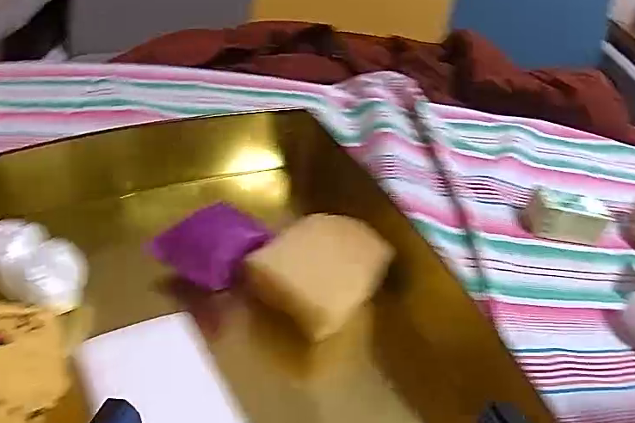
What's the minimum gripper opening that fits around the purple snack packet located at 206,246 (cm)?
5.0 cm
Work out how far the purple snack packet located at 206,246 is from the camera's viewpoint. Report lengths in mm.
284 mm
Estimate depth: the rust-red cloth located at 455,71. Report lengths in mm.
808 mm
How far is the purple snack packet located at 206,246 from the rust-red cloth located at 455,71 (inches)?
26.5 in
